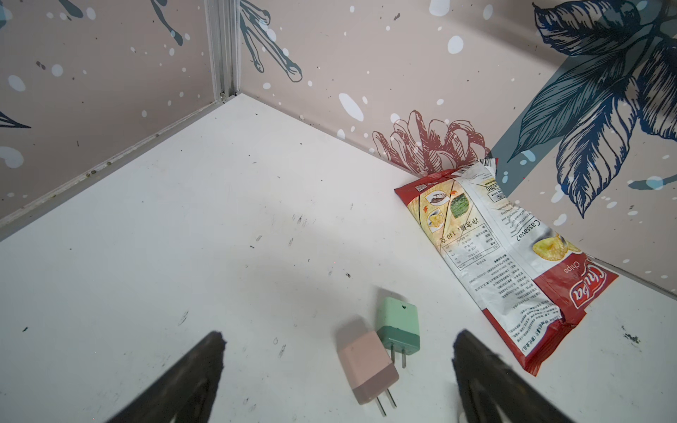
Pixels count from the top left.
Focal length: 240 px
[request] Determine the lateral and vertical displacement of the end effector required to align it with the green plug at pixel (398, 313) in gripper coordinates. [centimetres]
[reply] right: 7.0 cm and down: 12.8 cm
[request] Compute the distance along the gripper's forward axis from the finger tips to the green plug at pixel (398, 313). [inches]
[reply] 4.8 in
